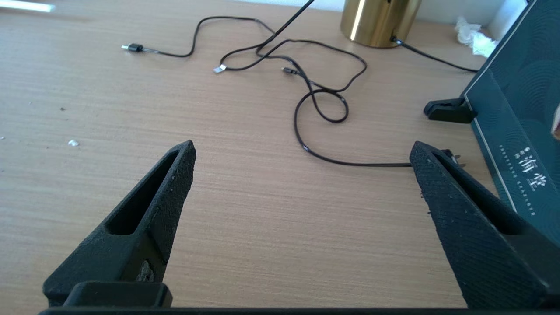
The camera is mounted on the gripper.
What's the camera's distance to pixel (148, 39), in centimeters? 44.6 centimeters
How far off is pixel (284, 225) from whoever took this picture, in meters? 0.281 meters
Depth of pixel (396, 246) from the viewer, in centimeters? 27.6 centimeters
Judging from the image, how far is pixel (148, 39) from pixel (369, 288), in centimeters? 46.5 centimeters
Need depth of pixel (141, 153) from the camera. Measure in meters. 0.319 meters
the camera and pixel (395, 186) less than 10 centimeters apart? No
